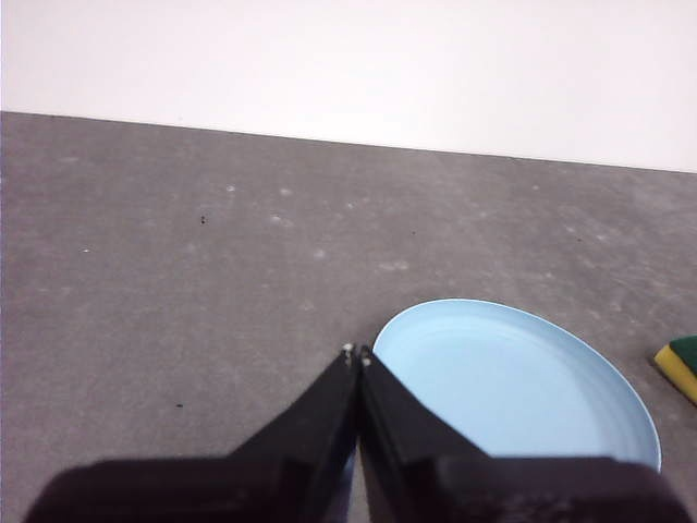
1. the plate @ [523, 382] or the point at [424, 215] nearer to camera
the plate @ [523, 382]
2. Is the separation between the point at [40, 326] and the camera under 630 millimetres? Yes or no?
yes
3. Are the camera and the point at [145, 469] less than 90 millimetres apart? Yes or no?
yes
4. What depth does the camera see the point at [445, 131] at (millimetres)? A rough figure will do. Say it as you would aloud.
eight hundred twenty-nine millimetres
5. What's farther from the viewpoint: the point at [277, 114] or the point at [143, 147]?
the point at [277, 114]
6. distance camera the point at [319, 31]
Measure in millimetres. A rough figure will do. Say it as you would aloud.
seven hundred one millimetres
